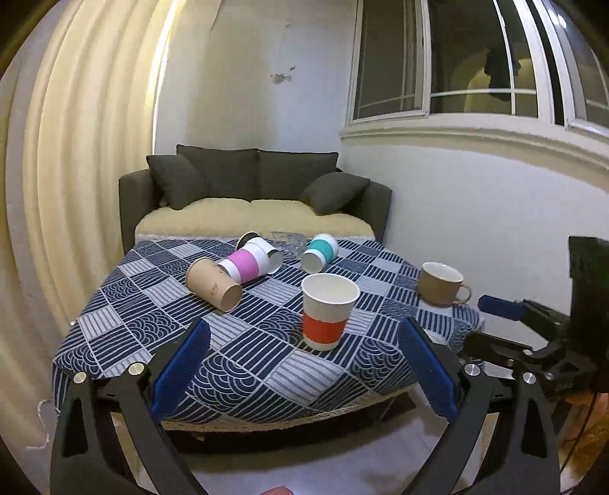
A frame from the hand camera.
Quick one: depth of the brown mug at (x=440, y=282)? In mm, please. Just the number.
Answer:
418
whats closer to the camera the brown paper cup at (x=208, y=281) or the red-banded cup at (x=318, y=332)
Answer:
red-banded cup
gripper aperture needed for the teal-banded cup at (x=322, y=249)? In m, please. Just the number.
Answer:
0.063
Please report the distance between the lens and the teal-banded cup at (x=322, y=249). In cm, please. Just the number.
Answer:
53.1
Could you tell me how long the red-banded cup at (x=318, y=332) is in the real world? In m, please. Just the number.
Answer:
0.105
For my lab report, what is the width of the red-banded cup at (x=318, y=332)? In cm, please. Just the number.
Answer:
6.0
